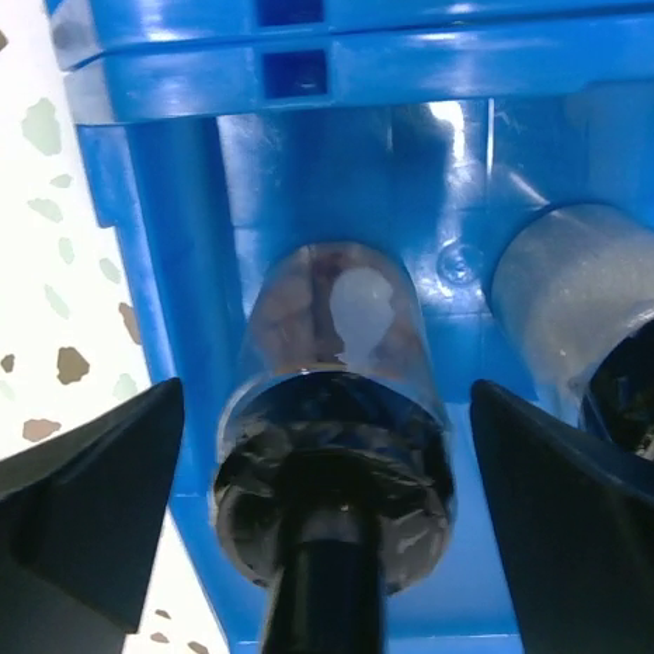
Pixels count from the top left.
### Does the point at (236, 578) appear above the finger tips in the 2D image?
No.

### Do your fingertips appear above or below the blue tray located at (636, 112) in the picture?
In the picture, the fingertips are below the blue tray located at (636, 112).

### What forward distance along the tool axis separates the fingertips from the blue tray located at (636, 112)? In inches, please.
Roughly 3.8 inches.

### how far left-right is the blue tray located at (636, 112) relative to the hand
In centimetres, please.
Roughly 10.7 centimetres to the right.

